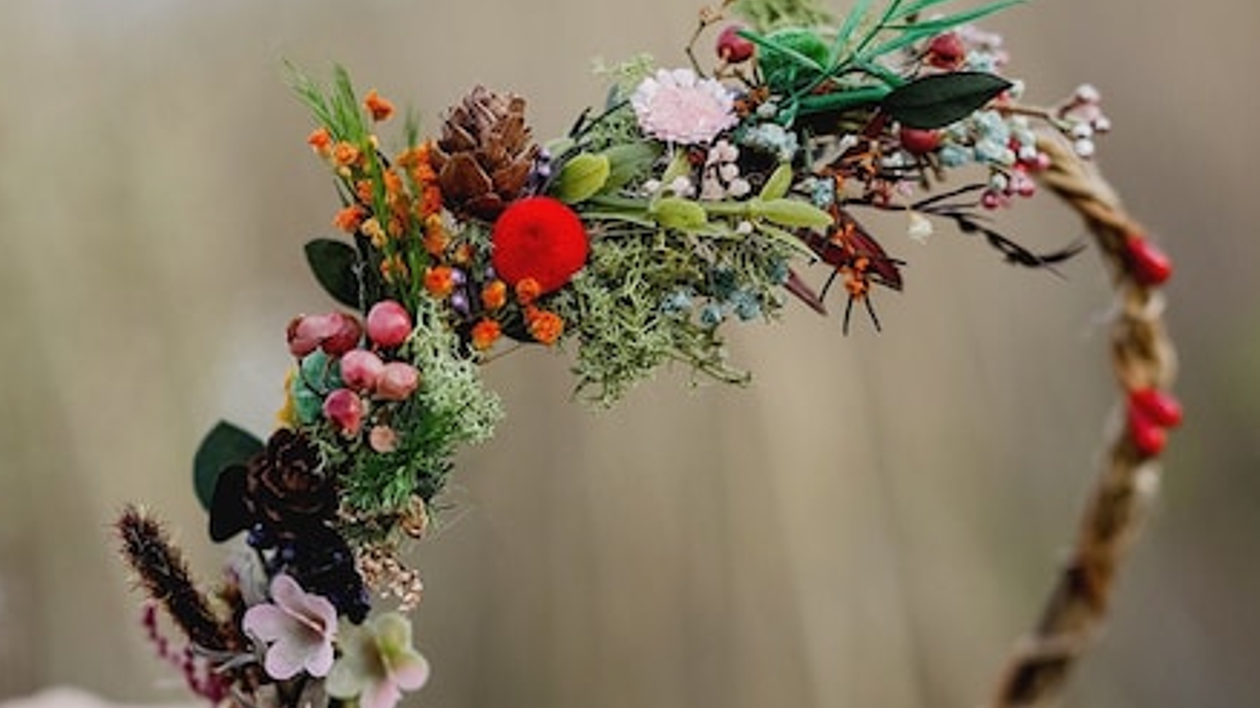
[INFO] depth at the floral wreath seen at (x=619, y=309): 50.0cm.
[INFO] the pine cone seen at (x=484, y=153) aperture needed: 1.8cm.
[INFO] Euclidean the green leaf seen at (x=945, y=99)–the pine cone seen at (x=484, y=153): 8.5cm.
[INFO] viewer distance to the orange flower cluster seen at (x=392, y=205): 49.7cm.
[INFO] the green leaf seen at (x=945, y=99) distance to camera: 50.2cm.
